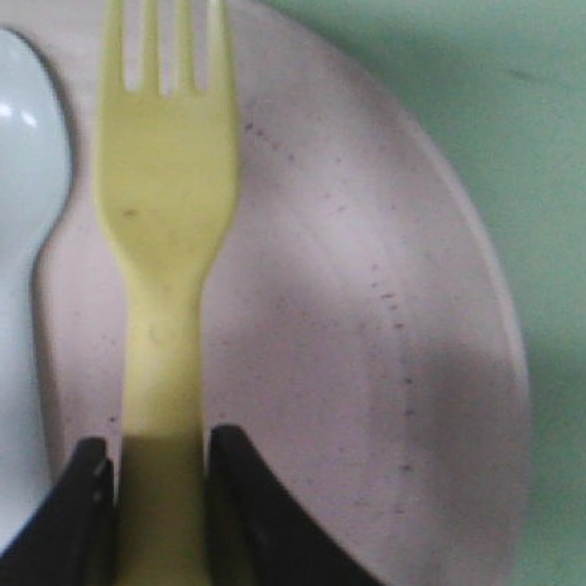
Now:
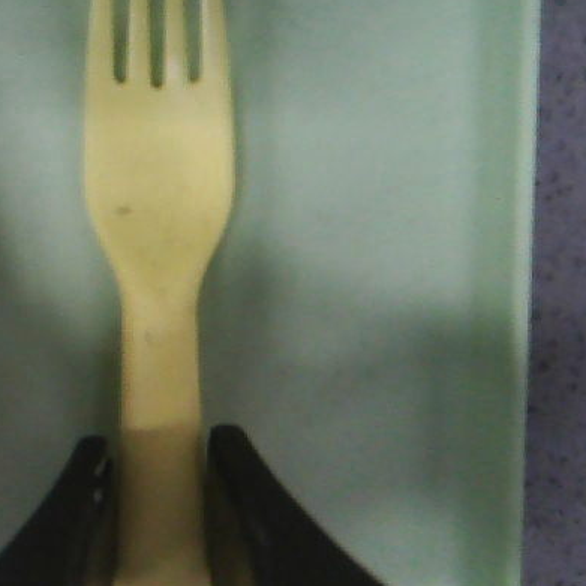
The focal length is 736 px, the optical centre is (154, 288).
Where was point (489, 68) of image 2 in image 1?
out of view
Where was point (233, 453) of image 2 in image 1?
on the gripper
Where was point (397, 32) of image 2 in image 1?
out of view
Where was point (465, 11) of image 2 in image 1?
out of view
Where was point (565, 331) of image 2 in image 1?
out of view
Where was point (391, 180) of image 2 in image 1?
out of view
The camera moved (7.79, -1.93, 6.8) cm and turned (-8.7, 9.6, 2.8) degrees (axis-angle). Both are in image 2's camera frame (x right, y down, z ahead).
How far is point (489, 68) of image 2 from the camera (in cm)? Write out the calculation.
Match in image 1: out of view, so can't triangulate
Depth ≈ 13.2 cm
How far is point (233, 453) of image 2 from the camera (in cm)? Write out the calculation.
Match in image 1: it moves with the camera, so can't triangulate
Depth ≈ 10.4 cm
